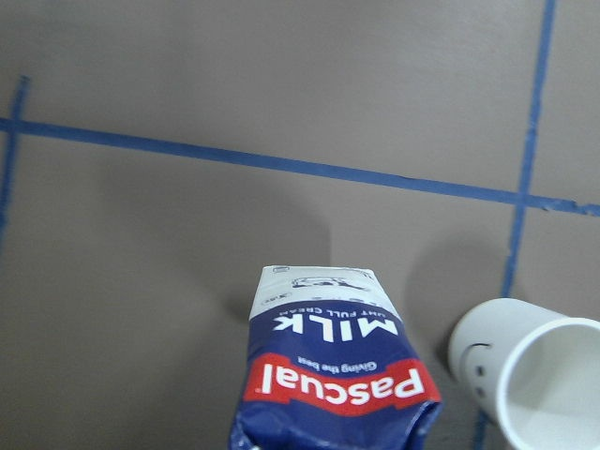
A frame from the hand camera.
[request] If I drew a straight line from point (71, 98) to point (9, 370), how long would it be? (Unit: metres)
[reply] Close to 0.210 m.
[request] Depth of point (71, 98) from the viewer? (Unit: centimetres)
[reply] Its depth is about 32.3 cm.
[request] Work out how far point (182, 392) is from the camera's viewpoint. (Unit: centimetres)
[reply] Depth: 33.9 cm.
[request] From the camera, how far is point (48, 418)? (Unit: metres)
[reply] Approximately 0.331 m.
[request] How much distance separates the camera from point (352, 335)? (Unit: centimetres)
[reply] Roughly 17.5 cm from the viewpoint.
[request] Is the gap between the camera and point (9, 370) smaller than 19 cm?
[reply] no
